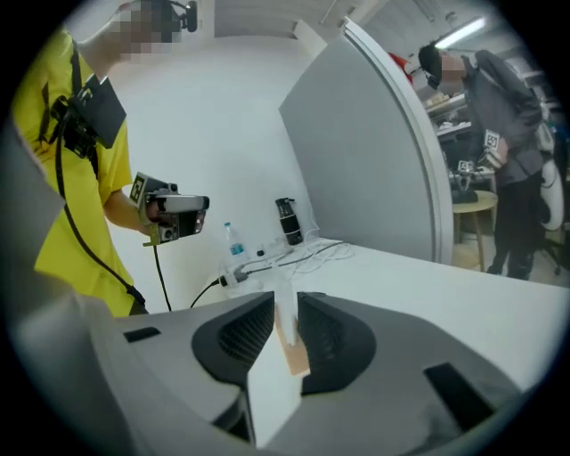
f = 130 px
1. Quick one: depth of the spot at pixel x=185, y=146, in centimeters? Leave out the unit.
55.6
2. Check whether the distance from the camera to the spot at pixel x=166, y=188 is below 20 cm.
No.
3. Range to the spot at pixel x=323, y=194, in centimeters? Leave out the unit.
58.3
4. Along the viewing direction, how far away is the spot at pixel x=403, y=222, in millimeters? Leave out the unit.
330
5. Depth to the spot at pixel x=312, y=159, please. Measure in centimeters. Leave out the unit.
56.0
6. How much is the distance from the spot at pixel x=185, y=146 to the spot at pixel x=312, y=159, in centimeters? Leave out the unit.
66.6
